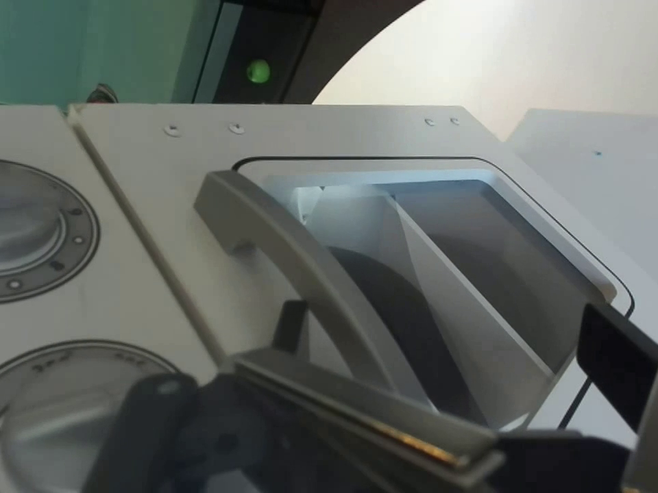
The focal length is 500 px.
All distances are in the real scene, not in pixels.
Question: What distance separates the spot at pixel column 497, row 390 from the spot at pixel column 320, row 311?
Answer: They're about 12.4 cm apart.

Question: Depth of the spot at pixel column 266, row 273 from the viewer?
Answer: Maybe 18.2 cm.

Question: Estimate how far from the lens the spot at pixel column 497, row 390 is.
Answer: About 23.1 cm.

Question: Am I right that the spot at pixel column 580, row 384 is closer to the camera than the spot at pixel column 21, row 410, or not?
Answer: no

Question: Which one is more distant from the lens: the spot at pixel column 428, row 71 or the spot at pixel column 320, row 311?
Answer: The more distant is the spot at pixel column 428, row 71.

